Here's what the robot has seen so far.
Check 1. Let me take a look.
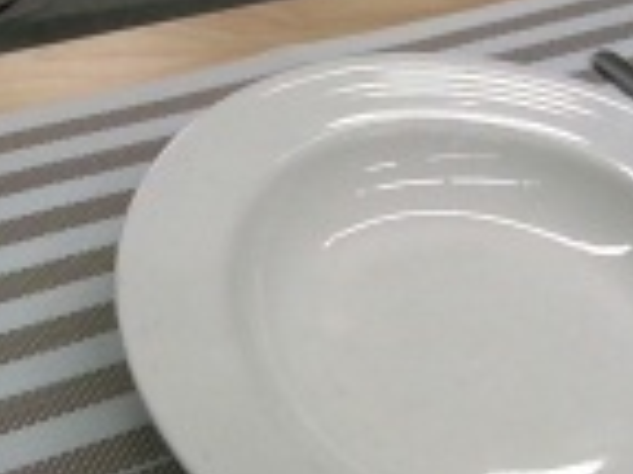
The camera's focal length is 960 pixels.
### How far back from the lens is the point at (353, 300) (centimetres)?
29.2 centimetres

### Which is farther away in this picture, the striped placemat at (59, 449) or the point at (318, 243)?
the point at (318, 243)

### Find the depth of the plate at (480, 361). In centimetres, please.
28.6 centimetres

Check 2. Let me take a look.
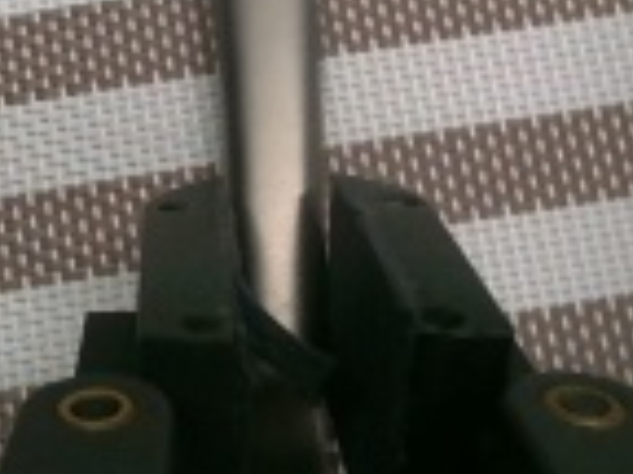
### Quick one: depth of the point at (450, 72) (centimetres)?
12.0 centimetres

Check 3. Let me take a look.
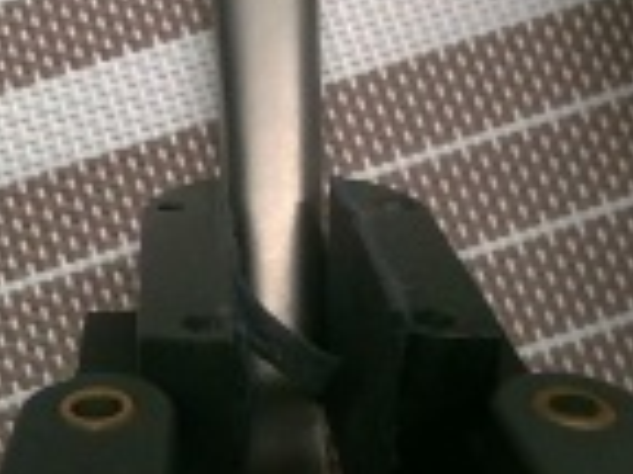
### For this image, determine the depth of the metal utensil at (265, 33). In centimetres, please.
9.9 centimetres

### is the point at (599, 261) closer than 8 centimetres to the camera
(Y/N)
N

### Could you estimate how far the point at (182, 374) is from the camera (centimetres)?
7.5 centimetres

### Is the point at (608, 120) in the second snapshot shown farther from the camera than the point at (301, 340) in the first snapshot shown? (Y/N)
N

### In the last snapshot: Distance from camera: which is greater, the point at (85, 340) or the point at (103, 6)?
the point at (103, 6)

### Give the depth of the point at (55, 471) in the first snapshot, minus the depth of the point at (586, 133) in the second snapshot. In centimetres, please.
12.2 centimetres

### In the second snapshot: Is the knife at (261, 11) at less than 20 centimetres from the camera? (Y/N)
Y

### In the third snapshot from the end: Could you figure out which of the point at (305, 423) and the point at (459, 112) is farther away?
the point at (459, 112)

